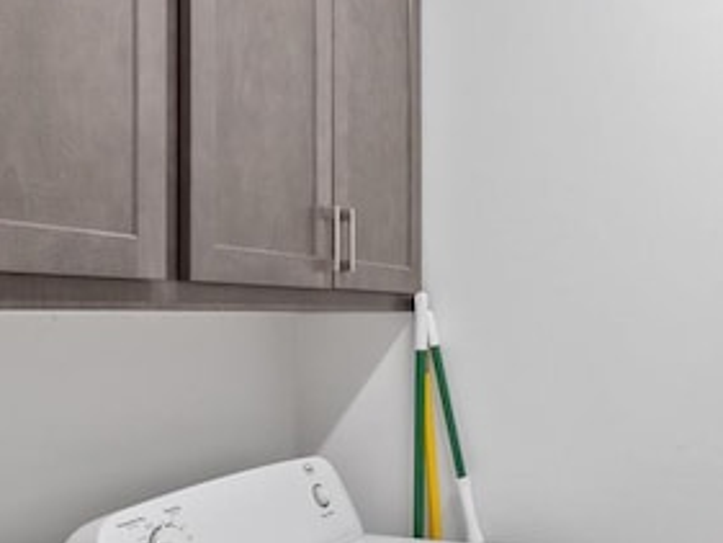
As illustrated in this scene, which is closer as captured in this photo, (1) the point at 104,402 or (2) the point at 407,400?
(1) the point at 104,402

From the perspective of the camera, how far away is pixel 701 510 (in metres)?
1.64

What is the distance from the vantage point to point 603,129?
178cm

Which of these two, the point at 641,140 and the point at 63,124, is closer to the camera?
the point at 63,124

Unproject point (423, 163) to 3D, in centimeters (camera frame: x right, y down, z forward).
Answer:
(14, -23, 196)

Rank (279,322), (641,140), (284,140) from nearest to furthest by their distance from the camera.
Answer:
1. (284,140)
2. (641,140)
3. (279,322)

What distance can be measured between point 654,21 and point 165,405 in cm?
123

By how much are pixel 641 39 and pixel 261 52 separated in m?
0.81

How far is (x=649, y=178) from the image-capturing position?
1730 mm

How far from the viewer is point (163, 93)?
120cm

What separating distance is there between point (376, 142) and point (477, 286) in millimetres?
382

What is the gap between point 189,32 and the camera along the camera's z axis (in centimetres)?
123

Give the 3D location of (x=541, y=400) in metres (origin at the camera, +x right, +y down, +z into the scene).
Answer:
(0.38, 0.27, 1.80)

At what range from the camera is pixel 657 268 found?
5.62ft

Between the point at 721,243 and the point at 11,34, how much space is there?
4.15 feet

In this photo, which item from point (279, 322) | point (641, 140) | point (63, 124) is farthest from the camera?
point (279, 322)

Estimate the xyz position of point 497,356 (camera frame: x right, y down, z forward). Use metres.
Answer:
(0.30, 0.18, 1.86)

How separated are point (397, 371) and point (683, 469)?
67cm

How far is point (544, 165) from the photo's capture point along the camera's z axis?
1837 millimetres

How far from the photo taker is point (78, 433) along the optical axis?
61.3 inches

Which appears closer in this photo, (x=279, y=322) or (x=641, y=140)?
(x=641, y=140)

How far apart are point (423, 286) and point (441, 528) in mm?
534

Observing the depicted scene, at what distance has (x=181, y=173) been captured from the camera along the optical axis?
123 cm
